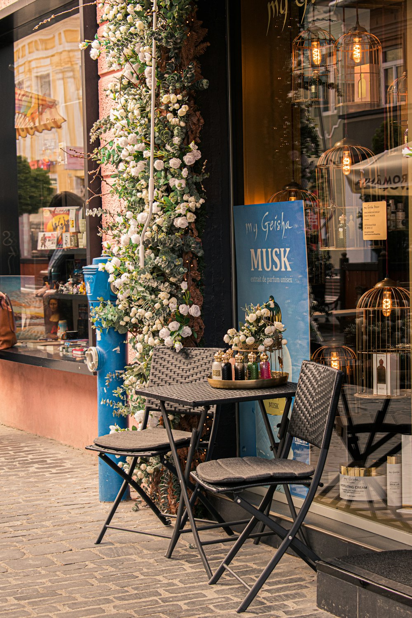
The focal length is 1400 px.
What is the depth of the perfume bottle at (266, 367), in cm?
784.9
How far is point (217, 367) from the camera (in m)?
7.823
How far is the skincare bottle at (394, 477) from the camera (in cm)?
731.8
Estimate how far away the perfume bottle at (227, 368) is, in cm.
777.1
